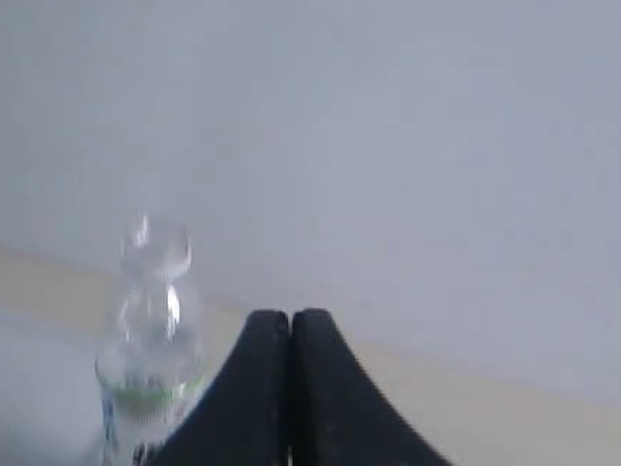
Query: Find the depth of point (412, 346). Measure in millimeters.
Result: I'd say 717 millimeters.
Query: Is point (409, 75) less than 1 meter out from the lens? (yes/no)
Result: yes
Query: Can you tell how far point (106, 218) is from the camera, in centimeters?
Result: Depth: 74.7 centimeters.
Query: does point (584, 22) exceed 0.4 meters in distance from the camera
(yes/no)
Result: yes
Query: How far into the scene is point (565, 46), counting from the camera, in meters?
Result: The camera is 0.547 meters from point (565, 46).
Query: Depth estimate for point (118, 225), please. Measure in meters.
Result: Approximately 0.747 meters.
